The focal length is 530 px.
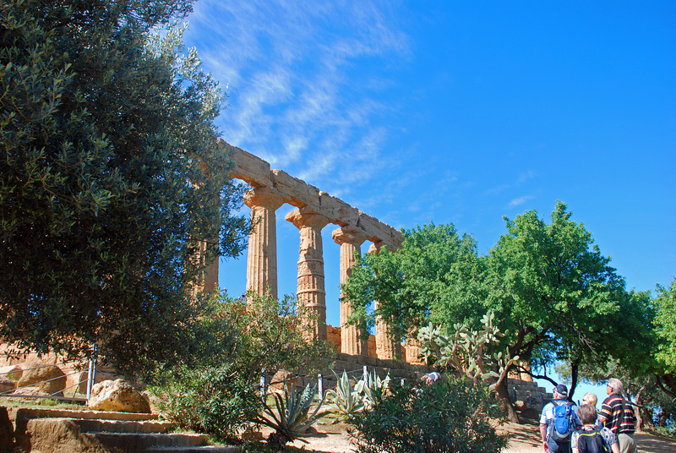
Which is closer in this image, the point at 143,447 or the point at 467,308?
the point at 143,447

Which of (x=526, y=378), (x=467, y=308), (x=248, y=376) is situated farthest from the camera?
(x=526, y=378)

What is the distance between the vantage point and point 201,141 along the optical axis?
7.99 metres

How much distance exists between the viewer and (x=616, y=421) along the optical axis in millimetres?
7113

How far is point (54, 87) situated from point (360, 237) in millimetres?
20782

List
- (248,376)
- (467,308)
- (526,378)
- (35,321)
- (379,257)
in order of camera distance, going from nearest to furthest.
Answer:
(35,321) < (248,376) < (467,308) < (379,257) < (526,378)

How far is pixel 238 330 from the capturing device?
9.49 m

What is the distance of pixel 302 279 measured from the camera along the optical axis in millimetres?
22297

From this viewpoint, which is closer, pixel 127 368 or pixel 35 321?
pixel 35 321

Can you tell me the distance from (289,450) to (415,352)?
1754 centimetres

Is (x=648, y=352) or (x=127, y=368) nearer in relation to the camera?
(x=127, y=368)

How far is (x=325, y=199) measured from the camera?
23.6m

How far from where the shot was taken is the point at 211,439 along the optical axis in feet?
27.6

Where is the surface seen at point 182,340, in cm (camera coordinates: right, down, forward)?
(-205, 150, 702)

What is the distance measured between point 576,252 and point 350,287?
8.75m

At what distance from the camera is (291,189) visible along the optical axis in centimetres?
2186

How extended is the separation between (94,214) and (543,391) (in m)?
31.1

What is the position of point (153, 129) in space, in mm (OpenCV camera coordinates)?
(-2534, -1328, 7285)

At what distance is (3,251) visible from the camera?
5.60m

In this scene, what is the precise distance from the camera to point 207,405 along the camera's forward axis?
28.1 ft

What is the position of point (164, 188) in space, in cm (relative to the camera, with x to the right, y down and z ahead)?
(-214, -47, 653)

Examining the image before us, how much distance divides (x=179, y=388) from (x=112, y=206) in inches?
158

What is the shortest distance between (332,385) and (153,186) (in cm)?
1163
